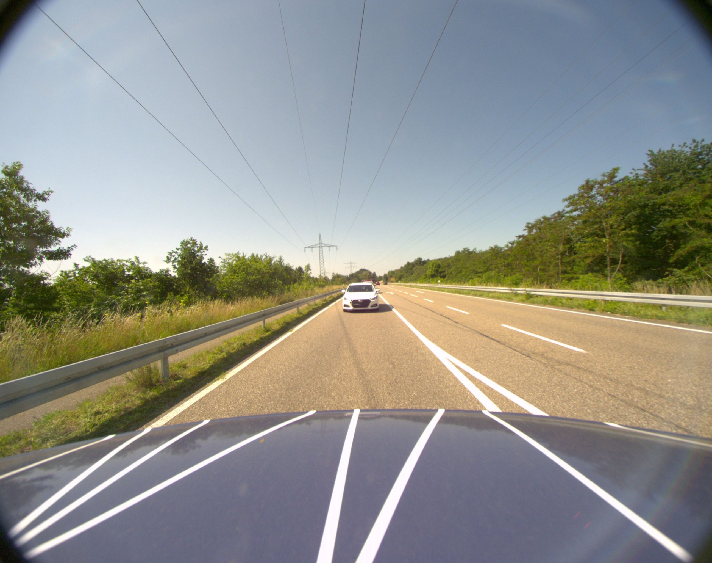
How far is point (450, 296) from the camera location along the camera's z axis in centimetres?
2227

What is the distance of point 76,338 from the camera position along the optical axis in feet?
18.7

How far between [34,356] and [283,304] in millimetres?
13927

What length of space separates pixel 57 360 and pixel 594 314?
16387 millimetres

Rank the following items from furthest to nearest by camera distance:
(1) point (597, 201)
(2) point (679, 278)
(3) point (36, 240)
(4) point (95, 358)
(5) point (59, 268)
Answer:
(1) point (597, 201)
(2) point (679, 278)
(5) point (59, 268)
(3) point (36, 240)
(4) point (95, 358)

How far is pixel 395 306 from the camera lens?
15.7 meters

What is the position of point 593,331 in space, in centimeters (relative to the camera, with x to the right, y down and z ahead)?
(668, 134, 707)

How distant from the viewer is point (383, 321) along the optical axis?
10.2 m

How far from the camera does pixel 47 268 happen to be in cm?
1142

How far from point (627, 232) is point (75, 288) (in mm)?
38935

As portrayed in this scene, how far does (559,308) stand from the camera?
1148 cm

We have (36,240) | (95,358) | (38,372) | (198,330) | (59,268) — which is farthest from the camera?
(59,268)

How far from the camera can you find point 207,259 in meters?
16.8

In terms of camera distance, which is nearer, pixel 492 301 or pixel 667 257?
pixel 492 301

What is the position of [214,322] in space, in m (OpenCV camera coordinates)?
(-6.08, 1.62, 10.65)

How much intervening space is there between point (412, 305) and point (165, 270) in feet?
48.7

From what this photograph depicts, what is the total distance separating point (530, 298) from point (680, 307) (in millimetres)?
6466

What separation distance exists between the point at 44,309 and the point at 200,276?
699 centimetres

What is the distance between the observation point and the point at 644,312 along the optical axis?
8.13 m

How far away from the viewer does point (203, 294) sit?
1563cm

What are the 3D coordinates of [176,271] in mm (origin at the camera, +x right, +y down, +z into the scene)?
(-11875, -824, 16439)

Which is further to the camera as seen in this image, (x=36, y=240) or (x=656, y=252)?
(x=656, y=252)

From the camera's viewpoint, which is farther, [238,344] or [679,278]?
[679,278]
